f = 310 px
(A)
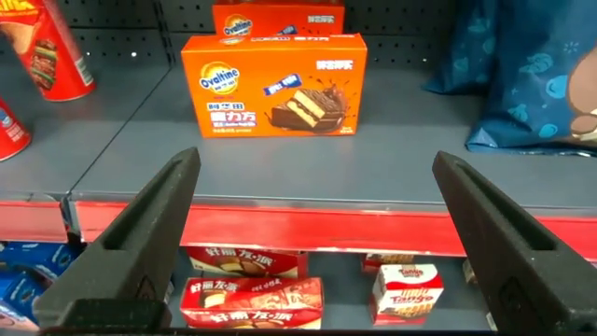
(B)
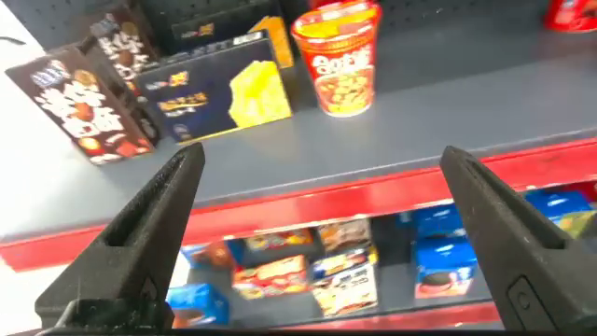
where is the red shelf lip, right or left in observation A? Left
